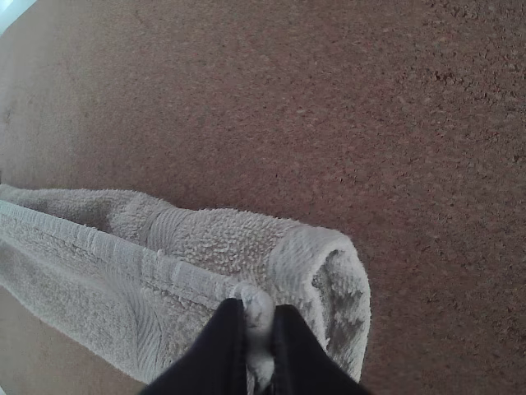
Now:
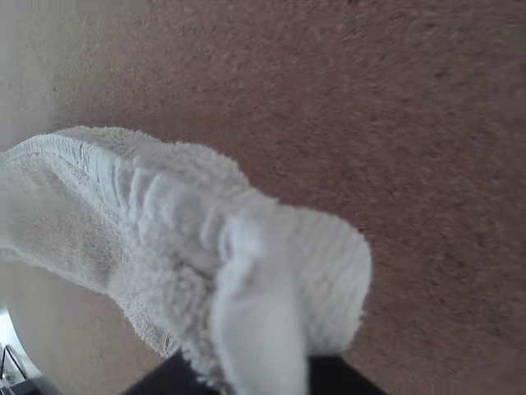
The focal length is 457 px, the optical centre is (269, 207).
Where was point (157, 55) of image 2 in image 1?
[220, 98]
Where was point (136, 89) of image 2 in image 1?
[188, 129]
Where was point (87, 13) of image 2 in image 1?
[140, 41]
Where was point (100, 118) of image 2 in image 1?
[138, 154]
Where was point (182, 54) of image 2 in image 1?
[251, 102]
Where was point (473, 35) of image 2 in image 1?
out of view
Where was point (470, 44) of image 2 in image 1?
out of view
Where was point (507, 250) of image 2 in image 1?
out of view
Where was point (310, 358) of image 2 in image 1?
on the gripper
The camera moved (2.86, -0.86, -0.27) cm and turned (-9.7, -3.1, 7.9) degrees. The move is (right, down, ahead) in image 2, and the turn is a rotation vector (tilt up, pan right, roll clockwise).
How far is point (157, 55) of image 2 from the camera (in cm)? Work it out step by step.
In image 1: (220, 98)
Lens distortion: too large to triangulate
Depth ≈ 17.7 cm
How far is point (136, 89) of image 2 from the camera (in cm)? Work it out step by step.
In image 1: (188, 129)
Lens distortion: too large to triangulate
Depth ≈ 19.2 cm
